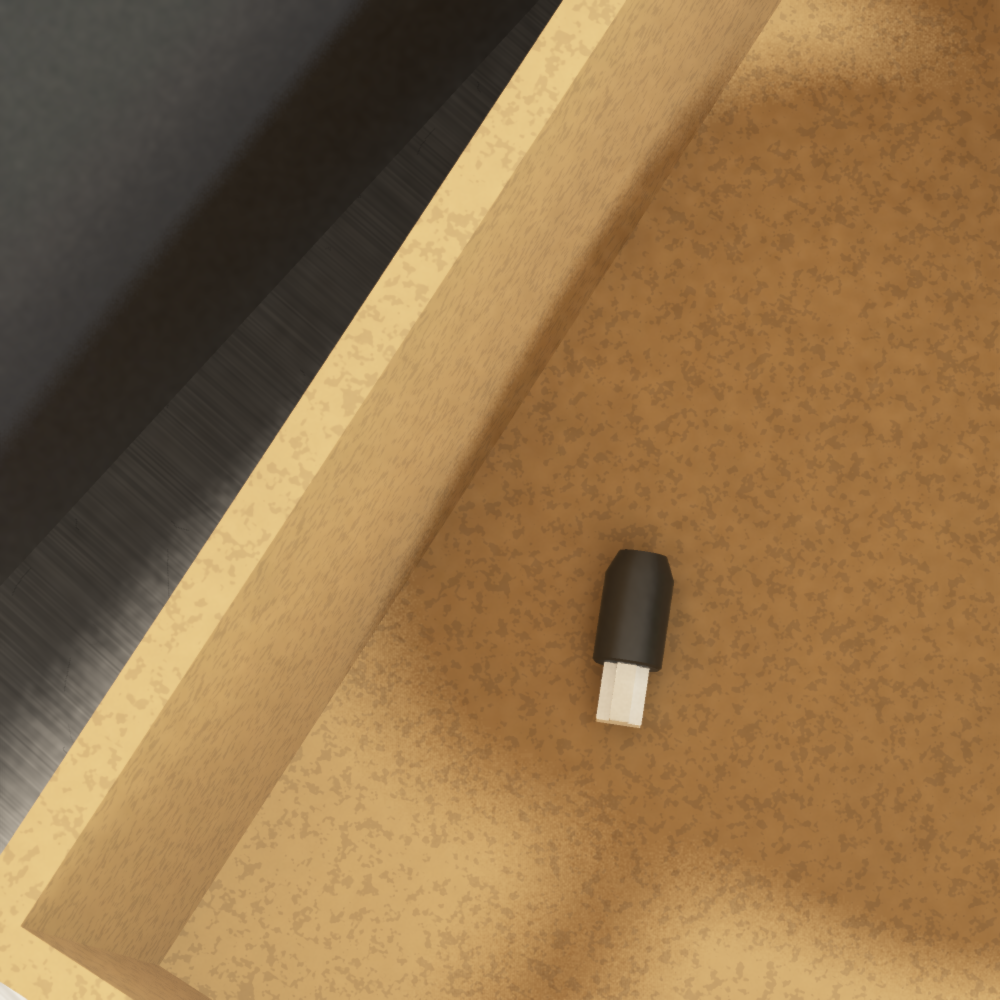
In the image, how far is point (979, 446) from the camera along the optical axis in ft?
2.633

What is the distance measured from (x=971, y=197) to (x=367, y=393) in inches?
11.11

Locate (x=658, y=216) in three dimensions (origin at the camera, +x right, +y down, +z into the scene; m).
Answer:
(0.042, -0.075, 0.815)

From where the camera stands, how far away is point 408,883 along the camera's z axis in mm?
783

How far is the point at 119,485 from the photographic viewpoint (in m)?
0.806

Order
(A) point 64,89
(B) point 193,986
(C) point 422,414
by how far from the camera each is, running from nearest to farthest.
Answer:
(A) point 64,89 < (C) point 422,414 < (B) point 193,986

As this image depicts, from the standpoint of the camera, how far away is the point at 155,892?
2.299 feet

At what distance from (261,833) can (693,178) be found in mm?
208

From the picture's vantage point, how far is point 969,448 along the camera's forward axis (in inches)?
31.60

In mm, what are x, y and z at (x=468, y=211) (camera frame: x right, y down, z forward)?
(-6, -56, 591)

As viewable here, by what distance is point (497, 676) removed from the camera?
0.793 meters

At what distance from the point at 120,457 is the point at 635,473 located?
13.6cm

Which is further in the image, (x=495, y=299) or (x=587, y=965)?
(x=587, y=965)

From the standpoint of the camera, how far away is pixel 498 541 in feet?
2.622

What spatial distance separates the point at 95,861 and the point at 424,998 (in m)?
0.194

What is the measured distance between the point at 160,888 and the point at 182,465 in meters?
0.142

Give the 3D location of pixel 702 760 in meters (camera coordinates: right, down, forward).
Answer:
(0.052, 0.067, 0.788)

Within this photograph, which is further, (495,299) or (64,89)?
(495,299)

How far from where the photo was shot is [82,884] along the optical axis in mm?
603

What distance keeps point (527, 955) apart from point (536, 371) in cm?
15.0

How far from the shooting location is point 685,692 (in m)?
0.791

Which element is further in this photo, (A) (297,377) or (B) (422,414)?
(A) (297,377)

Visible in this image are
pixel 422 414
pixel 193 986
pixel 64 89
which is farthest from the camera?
pixel 193 986
